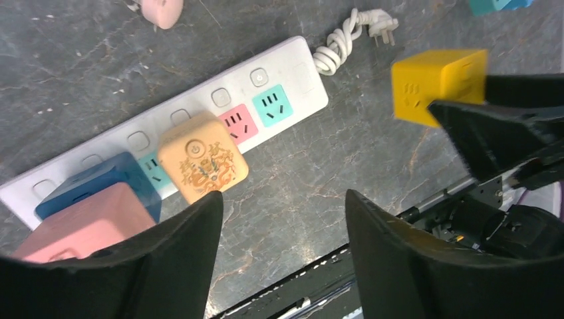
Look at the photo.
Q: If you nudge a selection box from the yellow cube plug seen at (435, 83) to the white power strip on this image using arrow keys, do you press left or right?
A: left
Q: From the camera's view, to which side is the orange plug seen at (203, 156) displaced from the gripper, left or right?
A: left
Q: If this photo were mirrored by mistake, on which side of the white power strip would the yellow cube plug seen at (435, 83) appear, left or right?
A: left
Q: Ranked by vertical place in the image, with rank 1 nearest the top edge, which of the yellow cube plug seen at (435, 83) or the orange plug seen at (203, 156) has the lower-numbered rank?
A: the yellow cube plug
